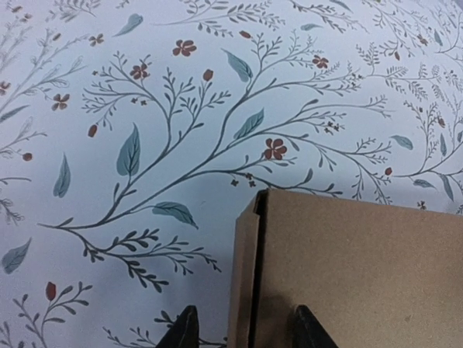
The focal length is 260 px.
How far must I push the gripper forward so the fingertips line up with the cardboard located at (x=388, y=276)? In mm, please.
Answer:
Around 17 millimeters
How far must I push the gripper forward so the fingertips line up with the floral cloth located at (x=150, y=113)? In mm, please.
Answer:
Around 94 millimeters
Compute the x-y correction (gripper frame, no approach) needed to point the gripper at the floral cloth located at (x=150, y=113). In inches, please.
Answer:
2.3 inches to the left, 2.4 inches up
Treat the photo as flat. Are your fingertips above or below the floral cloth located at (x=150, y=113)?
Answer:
Below
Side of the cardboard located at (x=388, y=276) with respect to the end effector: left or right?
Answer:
Right
